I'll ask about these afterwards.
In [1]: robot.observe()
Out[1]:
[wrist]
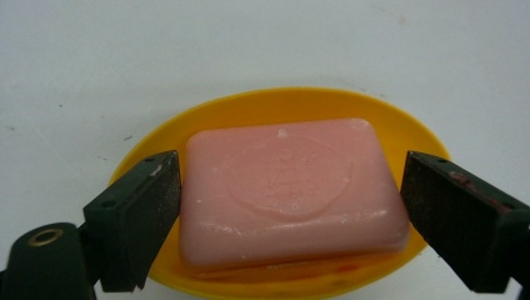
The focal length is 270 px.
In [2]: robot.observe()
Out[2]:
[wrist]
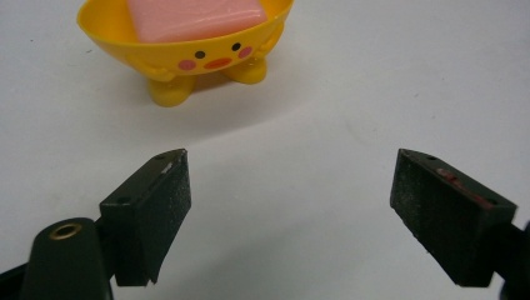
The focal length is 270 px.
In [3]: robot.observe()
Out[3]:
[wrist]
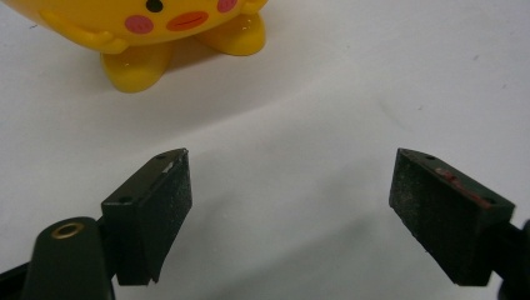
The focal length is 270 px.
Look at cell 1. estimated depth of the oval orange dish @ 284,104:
112 mm
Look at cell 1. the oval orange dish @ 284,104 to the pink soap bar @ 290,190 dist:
36 mm
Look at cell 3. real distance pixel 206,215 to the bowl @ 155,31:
75 mm
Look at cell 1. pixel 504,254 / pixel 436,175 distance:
23 mm
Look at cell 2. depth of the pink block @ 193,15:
154 mm
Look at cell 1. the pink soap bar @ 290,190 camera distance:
97 mm
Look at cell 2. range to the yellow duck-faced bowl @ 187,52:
144 mm
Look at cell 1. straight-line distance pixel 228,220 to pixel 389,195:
57 mm
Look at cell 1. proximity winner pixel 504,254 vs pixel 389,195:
Pixel 504,254
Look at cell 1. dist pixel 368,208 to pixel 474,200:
36 mm
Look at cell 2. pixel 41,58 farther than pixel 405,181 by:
110 mm
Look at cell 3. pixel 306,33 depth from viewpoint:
160 mm
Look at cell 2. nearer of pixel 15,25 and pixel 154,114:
Pixel 154,114
